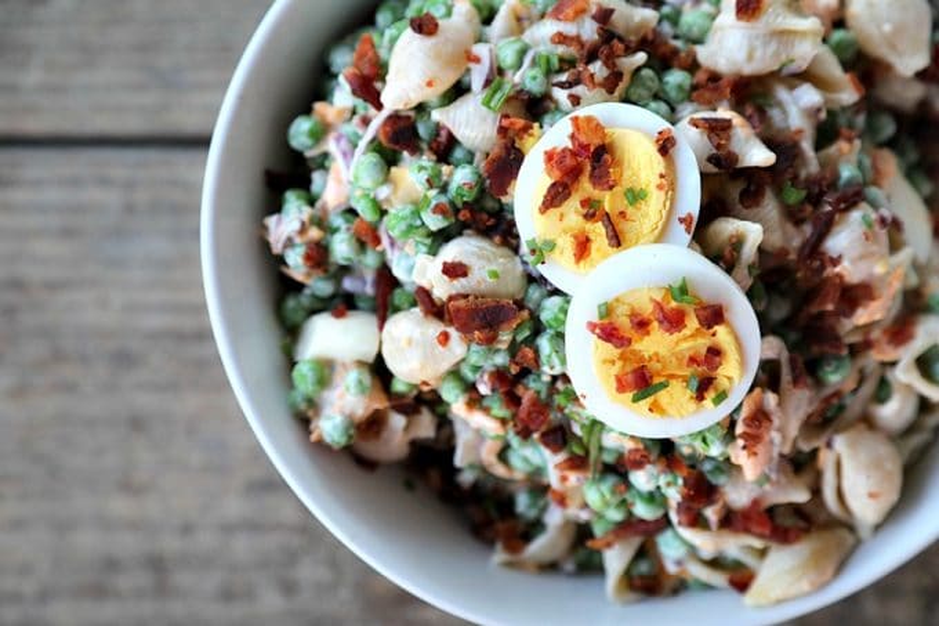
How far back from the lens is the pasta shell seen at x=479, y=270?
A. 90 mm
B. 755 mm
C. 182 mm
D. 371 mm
D.
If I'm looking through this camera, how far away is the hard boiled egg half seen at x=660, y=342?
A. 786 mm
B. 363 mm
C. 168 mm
B.
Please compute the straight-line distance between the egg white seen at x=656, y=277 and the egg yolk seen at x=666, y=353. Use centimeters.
1.9 cm
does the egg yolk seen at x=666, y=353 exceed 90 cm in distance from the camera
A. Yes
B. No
B.
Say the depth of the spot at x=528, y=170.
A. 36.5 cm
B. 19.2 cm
A.
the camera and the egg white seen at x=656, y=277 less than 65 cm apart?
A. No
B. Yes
B.
